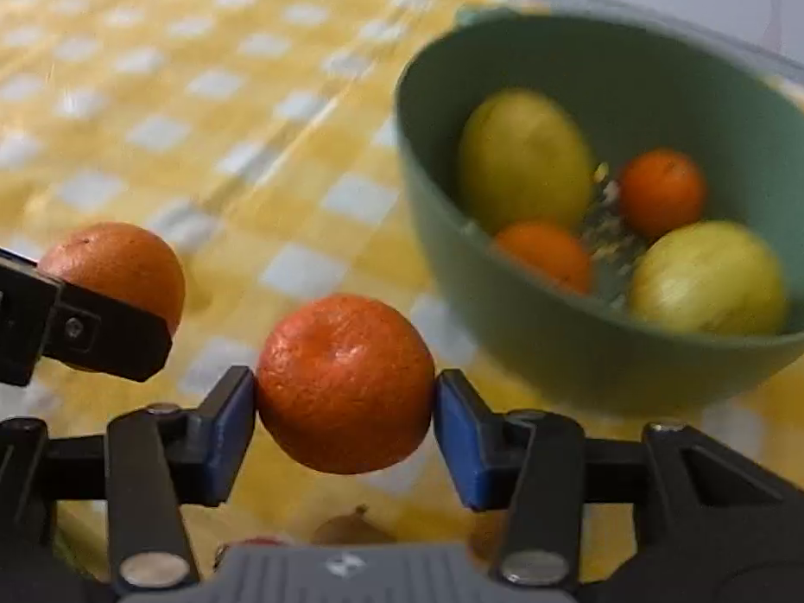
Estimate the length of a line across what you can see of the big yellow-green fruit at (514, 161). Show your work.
Actual size ≈ 5.7 cm
Edges: (458, 161), (594, 161)
Size in the image = 594 - 458 = 136 px
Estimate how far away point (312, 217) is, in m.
0.299
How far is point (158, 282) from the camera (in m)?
0.166
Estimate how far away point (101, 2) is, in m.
0.486
